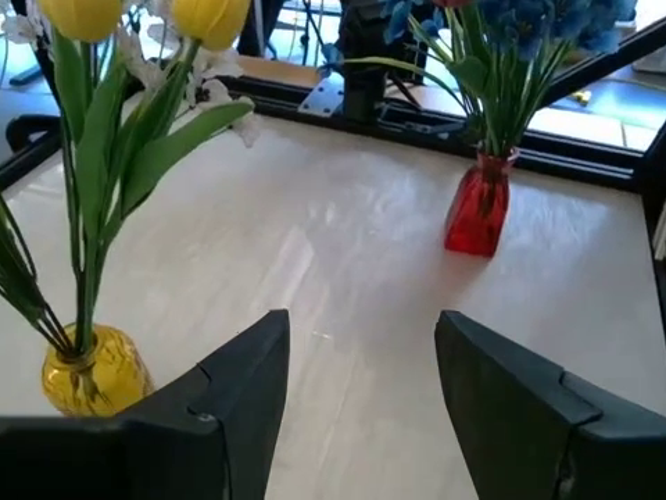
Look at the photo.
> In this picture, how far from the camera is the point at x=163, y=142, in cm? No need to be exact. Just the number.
23
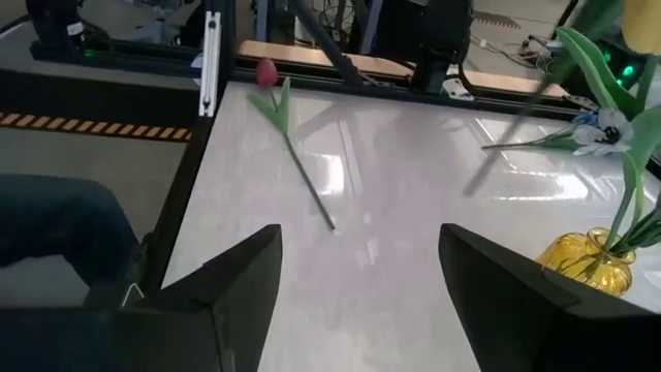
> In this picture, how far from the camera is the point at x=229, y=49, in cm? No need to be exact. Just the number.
51
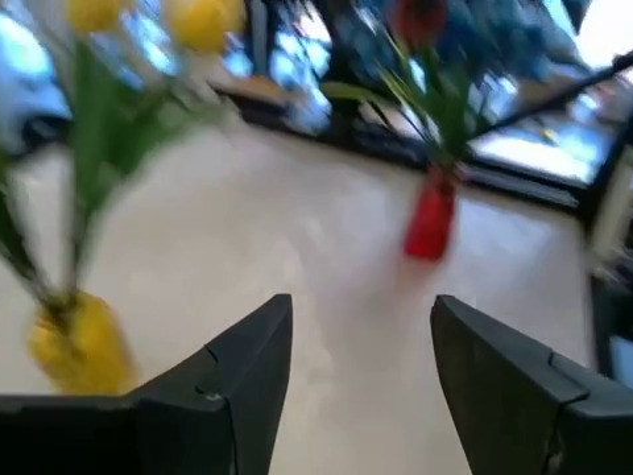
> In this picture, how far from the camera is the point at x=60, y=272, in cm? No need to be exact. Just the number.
45
